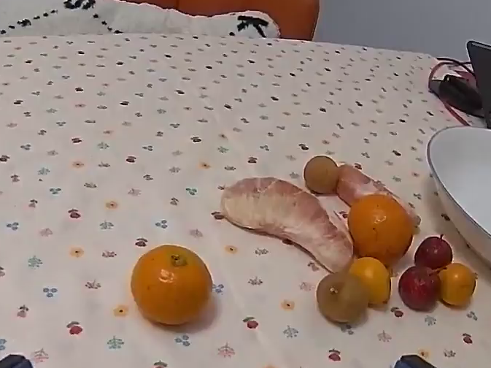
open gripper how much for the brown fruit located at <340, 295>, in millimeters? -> 29
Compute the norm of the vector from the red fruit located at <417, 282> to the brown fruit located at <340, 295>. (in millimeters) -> 56
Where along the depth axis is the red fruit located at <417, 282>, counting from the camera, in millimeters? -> 296
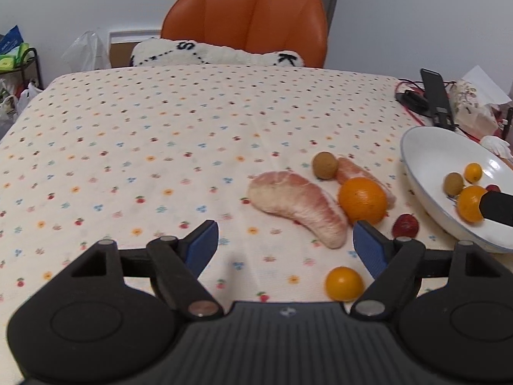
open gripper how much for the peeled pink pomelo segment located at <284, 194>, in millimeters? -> 35
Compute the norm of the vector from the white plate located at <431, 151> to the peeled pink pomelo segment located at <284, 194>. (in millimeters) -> 212
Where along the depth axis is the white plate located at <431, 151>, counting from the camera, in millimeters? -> 327
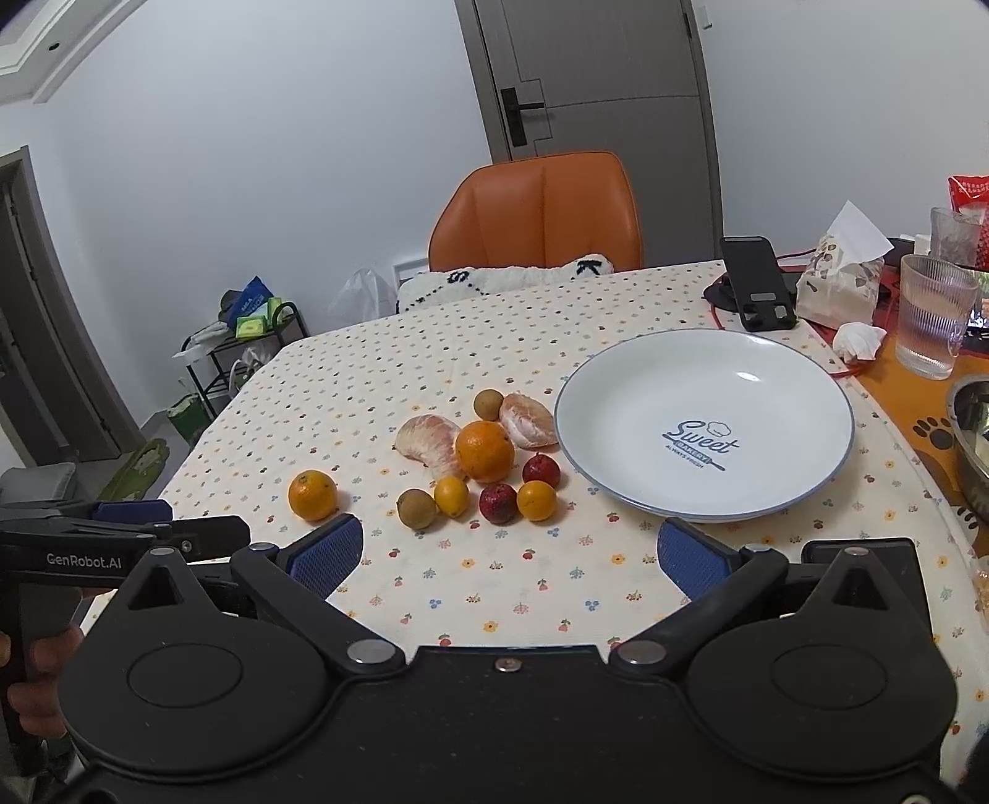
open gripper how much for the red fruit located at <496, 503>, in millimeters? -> 24
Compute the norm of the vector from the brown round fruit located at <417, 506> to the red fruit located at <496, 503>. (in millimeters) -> 52
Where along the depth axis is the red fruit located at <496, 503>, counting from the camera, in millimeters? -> 285
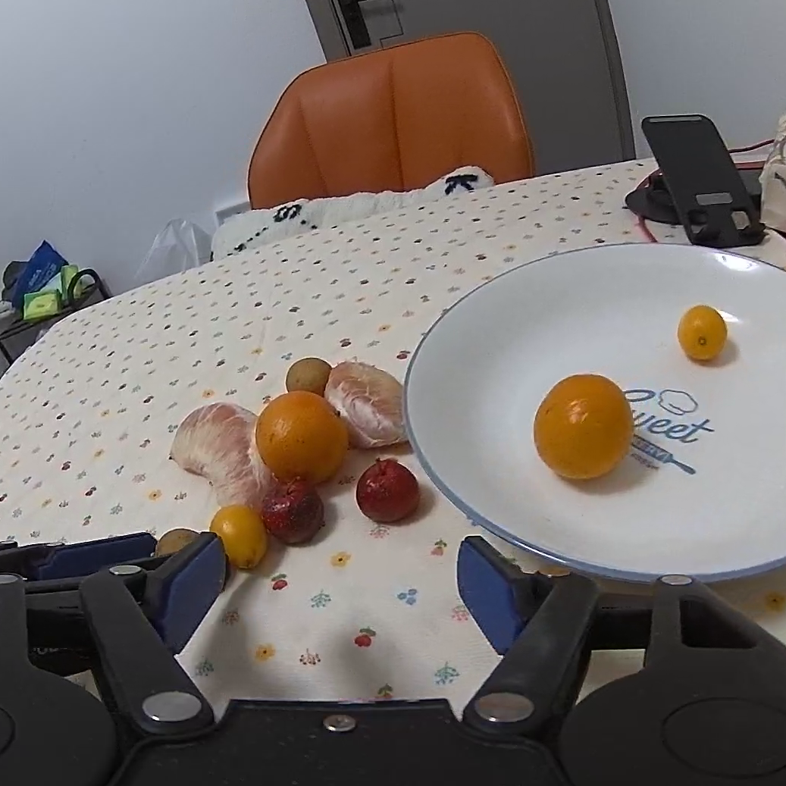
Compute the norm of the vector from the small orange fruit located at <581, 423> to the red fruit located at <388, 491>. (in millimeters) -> 78
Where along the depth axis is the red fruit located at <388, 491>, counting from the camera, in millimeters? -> 216
